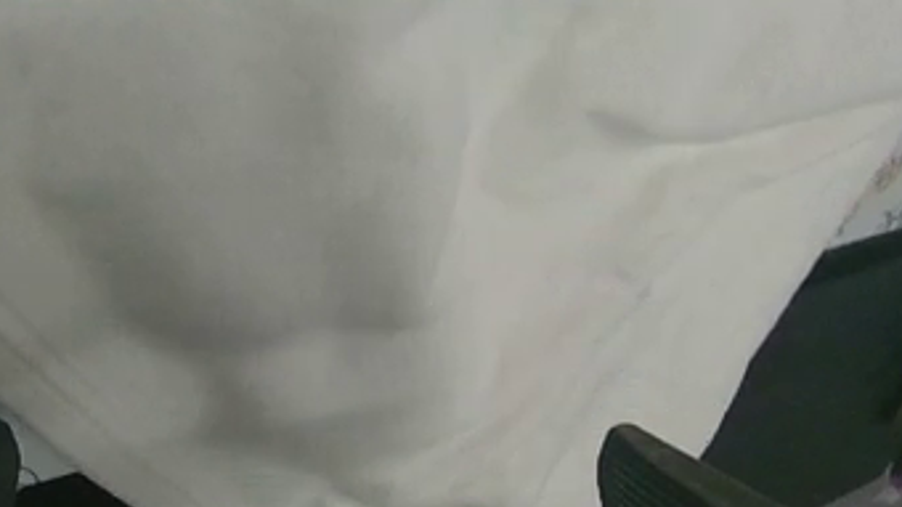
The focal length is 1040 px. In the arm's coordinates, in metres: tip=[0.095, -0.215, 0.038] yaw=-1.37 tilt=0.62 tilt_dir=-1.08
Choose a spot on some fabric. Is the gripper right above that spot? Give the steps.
Fabric: at (311, 72)
Spot straight below the gripper: (210, 346)
Gap right in the picture ≈ 0.018 m
Gap up in the picture ≈ 0.042 m
Picture right, in the arm's axes = (cos(yaw), sin(yaw)) = (cos(-1.37), sin(-1.37)) = (0.199, -0.980)
Picture up, in the arm's axes = (-sin(yaw), cos(yaw)) = (0.980, 0.199)
Move = gap right × picture right + gap up × picture up = 0.018 × (0.199, -0.980) + 0.042 × (0.980, 0.199) = (0.045, -0.009) m
Goal = tip + move = (0.095, -0.215) + (0.045, -0.009) = (0.140, -0.224) m
Distance to move = √(0.045² + (-0.009)²) = 0.046 m
Lined up (within 0.02 m)? 0.046 ≥ 0.02, so no
